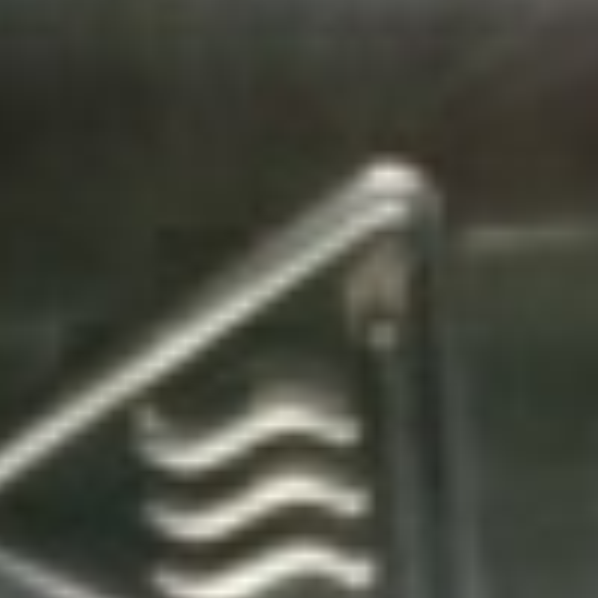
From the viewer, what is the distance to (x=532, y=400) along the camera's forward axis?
89 mm

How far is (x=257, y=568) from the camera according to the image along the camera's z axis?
0.094 meters

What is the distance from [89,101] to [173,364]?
0.014m

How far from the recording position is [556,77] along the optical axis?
8.4cm

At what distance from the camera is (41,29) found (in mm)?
88

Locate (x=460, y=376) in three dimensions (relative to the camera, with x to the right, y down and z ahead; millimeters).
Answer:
(8, 4, 90)

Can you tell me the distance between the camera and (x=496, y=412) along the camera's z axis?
0.295 feet

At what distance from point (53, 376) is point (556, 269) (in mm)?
26

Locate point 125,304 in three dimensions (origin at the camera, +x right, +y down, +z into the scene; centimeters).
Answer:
(-0.9, 0.0, 9.1)

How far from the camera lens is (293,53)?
0.086 metres

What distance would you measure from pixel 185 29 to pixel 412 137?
0.039ft

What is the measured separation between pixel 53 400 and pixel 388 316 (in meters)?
0.018

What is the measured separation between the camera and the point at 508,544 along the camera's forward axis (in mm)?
92

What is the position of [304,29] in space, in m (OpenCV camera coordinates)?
(0.000, -0.012, 0.085)

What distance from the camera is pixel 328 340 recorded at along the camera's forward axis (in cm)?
9.0

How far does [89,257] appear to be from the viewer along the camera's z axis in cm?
9.1
